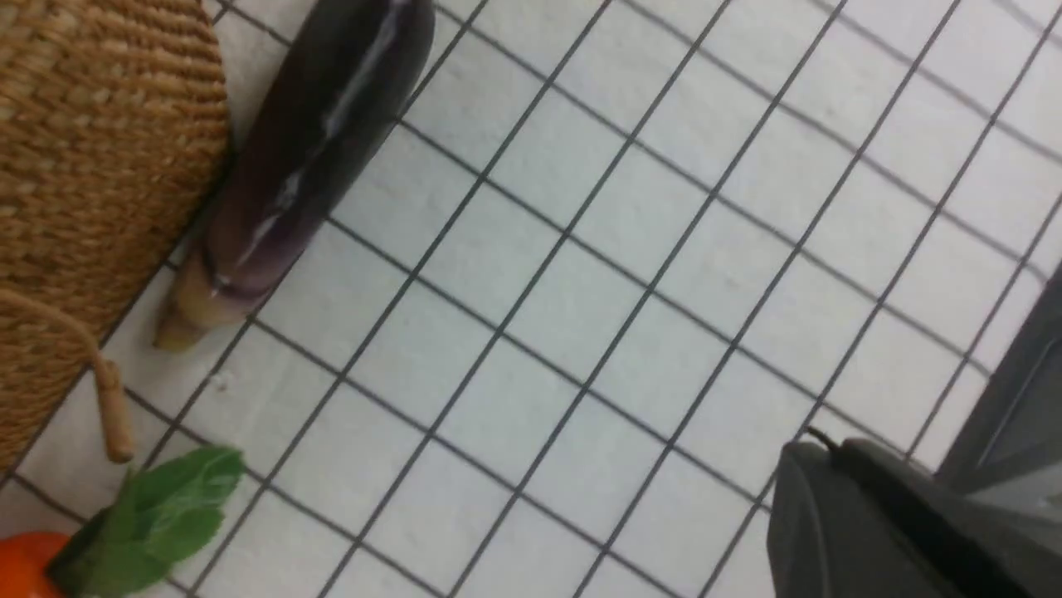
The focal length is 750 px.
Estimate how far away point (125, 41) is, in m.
0.195
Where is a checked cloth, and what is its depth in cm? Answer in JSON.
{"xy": [597, 332], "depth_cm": 29.1}
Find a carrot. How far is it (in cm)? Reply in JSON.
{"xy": [21, 565], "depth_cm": 24.3}
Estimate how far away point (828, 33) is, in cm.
31.4
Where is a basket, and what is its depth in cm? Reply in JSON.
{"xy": [91, 149], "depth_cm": 19.9}
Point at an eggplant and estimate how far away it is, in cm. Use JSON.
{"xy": [307, 141], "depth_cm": 25.8}
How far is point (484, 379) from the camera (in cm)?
28.7
